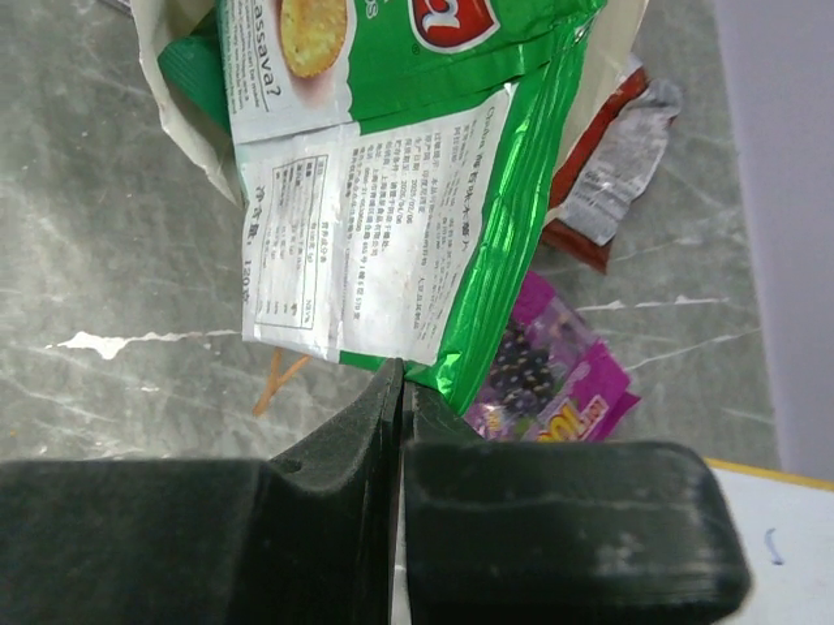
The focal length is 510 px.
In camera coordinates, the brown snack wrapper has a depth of 41 cm.
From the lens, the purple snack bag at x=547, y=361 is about 38 cm away.
